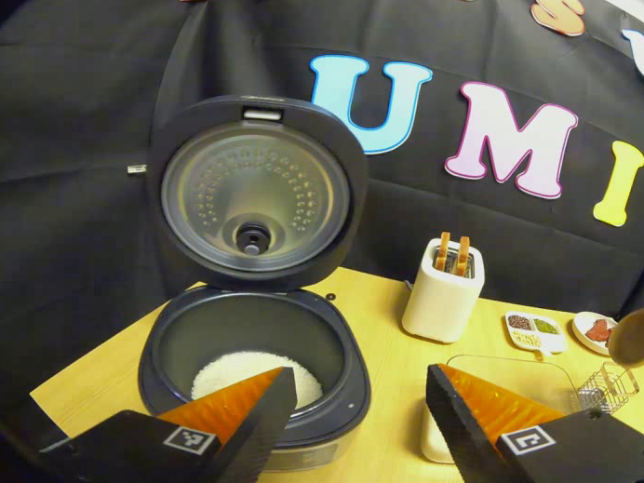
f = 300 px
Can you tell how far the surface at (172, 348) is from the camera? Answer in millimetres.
About 276 millimetres
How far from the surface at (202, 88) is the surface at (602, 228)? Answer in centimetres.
About 129.7 centimetres
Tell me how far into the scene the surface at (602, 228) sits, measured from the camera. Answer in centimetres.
About 56.2 centimetres
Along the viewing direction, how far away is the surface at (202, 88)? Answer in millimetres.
About 768 millimetres
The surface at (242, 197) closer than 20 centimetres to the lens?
No
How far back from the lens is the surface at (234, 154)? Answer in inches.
About 10.5 inches
